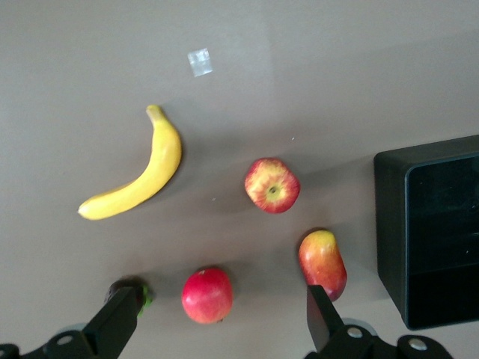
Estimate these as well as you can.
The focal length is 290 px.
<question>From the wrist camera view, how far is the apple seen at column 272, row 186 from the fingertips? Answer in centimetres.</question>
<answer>Around 21.6 centimetres to the apple seen at column 272, row 186.</answer>
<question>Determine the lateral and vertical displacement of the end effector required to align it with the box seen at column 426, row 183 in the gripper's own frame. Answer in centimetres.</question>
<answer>Go 28.9 centimetres right and 3.7 centimetres up.</answer>
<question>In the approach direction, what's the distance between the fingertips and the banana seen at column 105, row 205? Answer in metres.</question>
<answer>0.236 metres from the fingertips.</answer>
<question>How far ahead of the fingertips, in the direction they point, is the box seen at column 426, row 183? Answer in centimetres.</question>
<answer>Still 27.5 centimetres.</answer>
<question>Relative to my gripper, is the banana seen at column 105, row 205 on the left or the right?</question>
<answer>Should be left.</answer>
